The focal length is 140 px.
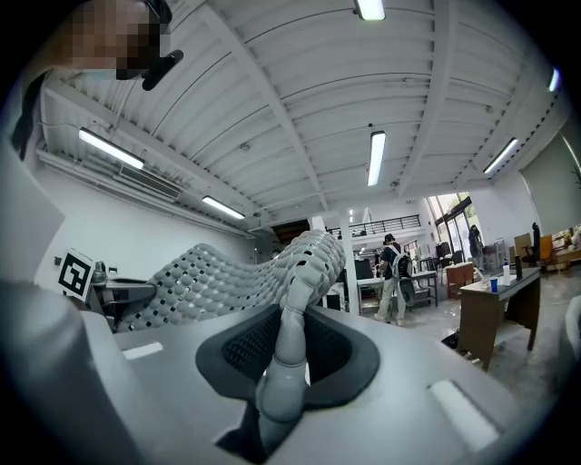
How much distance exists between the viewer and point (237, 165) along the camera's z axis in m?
2.107

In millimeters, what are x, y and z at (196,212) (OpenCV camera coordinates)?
(-2660, -652, 3422)

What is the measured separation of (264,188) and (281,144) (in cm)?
115.9

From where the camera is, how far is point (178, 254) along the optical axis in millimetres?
2763

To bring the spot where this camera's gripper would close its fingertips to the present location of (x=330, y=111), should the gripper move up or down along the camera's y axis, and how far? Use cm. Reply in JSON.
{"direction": "up", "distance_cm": 155.2}

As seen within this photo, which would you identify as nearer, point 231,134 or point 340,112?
point 340,112

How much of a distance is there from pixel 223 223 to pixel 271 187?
1989 millimetres

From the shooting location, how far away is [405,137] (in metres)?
1.492

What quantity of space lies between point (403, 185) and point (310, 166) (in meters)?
2.122

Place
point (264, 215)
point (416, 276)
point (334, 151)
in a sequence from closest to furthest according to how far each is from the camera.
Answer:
point (334, 151) → point (416, 276) → point (264, 215)

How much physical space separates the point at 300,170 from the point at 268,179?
25.94 inches

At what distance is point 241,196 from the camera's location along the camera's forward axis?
2.933 m

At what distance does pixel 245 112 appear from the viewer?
1.258m

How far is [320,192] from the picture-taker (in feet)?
8.865

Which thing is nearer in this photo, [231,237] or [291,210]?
[291,210]

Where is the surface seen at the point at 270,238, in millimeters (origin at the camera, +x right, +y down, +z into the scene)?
(-770, 124, 5074)

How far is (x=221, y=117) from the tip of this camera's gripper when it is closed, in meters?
2.050

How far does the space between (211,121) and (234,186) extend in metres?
1.440

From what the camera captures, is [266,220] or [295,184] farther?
[266,220]

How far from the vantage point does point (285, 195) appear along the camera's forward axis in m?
3.168

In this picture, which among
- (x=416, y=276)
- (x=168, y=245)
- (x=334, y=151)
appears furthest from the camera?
(x=168, y=245)

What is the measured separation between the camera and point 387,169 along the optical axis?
225.7 cm

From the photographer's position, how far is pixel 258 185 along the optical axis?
8.888ft

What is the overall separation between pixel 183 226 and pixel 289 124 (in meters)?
3.366

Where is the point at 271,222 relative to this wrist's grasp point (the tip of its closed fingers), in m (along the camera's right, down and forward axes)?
(-0.559, -0.443, 3.976)

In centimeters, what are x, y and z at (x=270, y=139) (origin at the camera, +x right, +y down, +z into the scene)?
(-27.7, -134.1, 169.1)

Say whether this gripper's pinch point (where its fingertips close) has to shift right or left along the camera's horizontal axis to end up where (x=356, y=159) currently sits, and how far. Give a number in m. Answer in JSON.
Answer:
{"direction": "right", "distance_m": 1.145}
